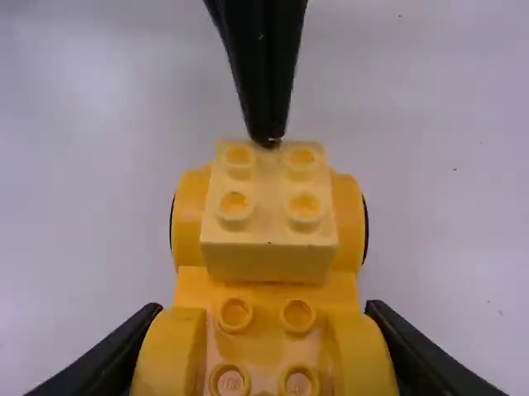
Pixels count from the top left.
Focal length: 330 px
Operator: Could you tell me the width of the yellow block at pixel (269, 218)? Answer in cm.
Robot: roughly 3.1 cm
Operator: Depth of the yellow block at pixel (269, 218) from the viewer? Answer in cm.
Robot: roughly 7.7 cm
